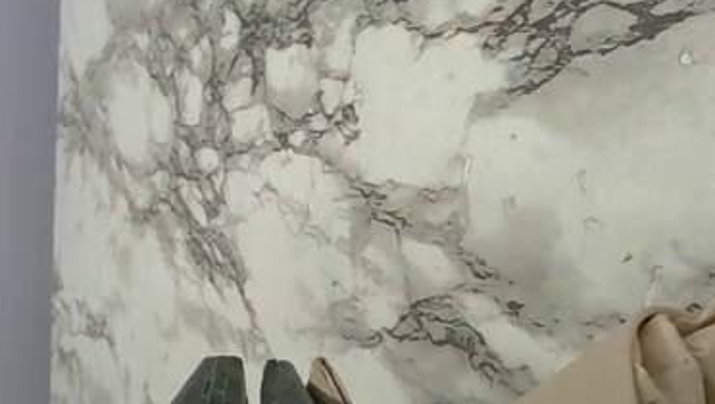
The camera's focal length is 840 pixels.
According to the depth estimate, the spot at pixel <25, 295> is 65.4 centimetres from the camera.
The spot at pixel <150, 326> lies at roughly 39.5 centimetres from the camera.
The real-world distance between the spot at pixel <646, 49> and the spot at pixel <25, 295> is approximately 60.3 centimetres.
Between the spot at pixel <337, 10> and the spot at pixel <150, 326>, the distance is 21.0 centimetres.
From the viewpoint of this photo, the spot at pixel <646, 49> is 15.3 centimetres away.
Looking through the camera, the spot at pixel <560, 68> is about 17.0 centimetres away.
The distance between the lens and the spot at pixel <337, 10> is 24.7 centimetres.
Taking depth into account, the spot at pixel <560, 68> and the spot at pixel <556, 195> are 2.5 centimetres apart.
